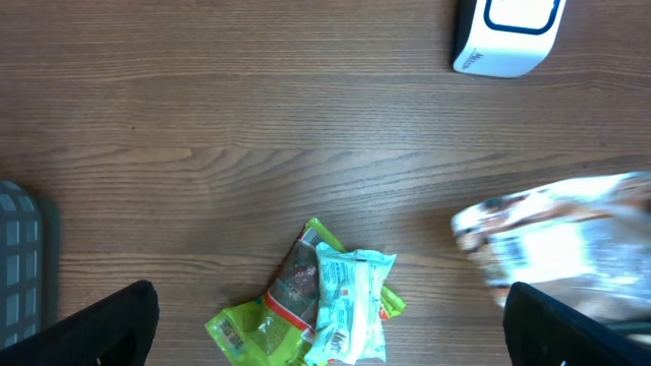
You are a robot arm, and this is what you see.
Could you tell me the side and height adjustment to line the gripper up with the packet @ column 260, row 330? Roughly is fine. Tell me briefly.
Translate 7 cm left and 21 cm down.
How far ahead of your fingertips is the packet @ column 260, row 330, counting only the way the gripper faces? Roughly is fine. Tell me briefly.
16 cm ahead.
